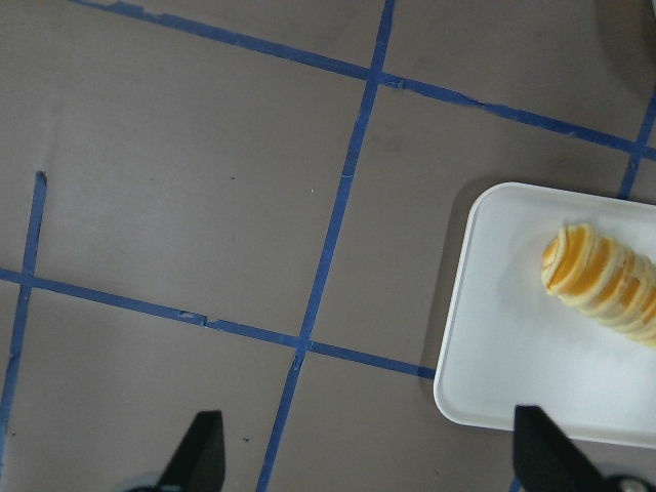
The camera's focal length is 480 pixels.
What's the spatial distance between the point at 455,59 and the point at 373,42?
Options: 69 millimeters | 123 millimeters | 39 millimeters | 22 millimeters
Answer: 69 millimeters
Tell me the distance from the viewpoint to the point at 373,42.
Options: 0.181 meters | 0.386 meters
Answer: 0.386 meters
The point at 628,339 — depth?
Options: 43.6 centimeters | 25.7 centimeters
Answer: 43.6 centimeters
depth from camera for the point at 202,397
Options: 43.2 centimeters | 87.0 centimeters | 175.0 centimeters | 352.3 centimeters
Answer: 43.2 centimeters
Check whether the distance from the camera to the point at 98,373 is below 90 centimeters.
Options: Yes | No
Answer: Yes
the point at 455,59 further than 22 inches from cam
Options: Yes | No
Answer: No
